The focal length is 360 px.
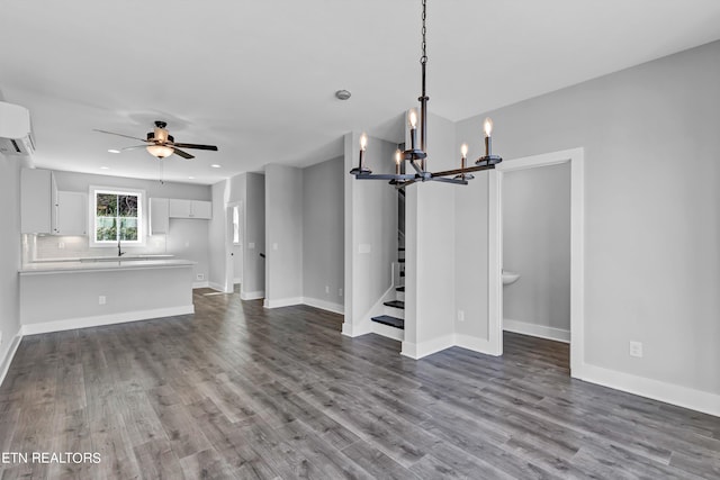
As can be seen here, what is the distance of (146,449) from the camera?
7.20ft

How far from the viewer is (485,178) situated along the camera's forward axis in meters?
4.00

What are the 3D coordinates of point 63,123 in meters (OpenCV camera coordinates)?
(-3.55, -1.40, 4.29)

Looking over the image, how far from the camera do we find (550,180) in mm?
4707

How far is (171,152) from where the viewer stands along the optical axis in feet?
14.0

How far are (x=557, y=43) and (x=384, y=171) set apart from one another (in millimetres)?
2863

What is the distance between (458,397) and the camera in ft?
9.64

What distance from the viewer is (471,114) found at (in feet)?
13.4

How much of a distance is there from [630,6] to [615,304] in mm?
2259

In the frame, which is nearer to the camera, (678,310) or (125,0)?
(125,0)

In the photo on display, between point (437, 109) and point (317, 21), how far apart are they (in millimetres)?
1945

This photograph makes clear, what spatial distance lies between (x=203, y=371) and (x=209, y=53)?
286 centimetres

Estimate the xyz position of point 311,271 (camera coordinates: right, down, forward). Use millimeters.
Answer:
(-945, 608, 6922)

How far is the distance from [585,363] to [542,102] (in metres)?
2.52

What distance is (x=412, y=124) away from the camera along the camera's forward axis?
67.2 inches

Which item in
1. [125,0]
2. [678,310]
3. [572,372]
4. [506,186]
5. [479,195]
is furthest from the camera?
[506,186]

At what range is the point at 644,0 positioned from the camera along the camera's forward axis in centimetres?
217

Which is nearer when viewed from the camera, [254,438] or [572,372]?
[254,438]

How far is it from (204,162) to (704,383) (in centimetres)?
714

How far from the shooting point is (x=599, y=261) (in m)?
3.21

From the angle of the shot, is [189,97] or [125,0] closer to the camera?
[125,0]

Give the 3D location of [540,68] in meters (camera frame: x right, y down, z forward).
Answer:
(1.52, -1.45, 3.01)

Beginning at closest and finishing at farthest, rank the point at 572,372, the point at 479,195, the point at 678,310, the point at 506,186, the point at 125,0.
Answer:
the point at 125,0
the point at 678,310
the point at 572,372
the point at 479,195
the point at 506,186
